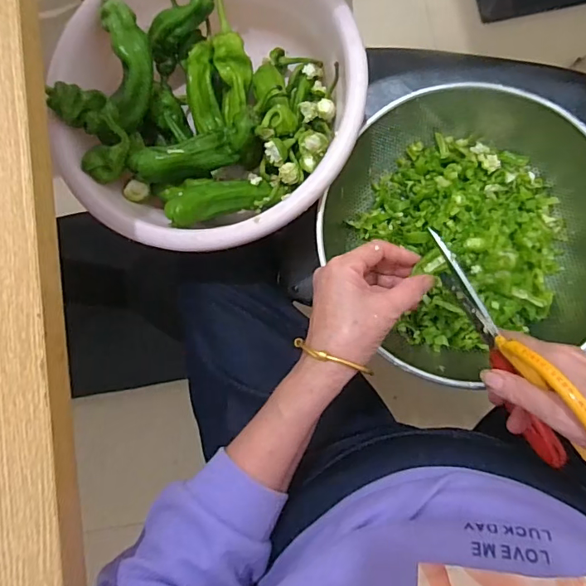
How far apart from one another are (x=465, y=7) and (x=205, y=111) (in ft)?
2.485

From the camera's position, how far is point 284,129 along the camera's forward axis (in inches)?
20.45

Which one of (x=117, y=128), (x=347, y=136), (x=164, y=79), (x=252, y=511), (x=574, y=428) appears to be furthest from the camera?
(x=164, y=79)

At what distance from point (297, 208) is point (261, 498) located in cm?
25.1

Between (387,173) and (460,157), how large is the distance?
86 mm

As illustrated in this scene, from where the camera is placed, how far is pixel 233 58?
521mm

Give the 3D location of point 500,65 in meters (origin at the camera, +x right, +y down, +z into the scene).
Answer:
(0.269, -0.295, 0.571)

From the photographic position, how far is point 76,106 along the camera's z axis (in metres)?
0.487

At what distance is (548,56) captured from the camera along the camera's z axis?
3.023ft

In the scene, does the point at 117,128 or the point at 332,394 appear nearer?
the point at 332,394

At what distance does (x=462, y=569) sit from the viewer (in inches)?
12.12

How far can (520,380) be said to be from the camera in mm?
348

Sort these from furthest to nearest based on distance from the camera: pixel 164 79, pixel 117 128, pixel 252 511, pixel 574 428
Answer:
1. pixel 164 79
2. pixel 117 128
3. pixel 252 511
4. pixel 574 428

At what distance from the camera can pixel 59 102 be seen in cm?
48.1

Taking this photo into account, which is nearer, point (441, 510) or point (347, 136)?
point (441, 510)

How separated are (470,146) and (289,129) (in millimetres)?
212

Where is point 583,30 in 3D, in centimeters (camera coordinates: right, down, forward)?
(60.9, -55.1, 90.6)

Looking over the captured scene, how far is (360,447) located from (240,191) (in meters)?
0.282

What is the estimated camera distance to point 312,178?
456mm

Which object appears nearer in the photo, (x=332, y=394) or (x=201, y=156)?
(x=332, y=394)

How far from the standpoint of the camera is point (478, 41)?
0.927m

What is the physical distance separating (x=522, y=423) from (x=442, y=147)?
12.22 inches

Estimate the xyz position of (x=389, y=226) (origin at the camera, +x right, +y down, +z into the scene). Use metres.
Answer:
(0.113, -0.079, 0.539)
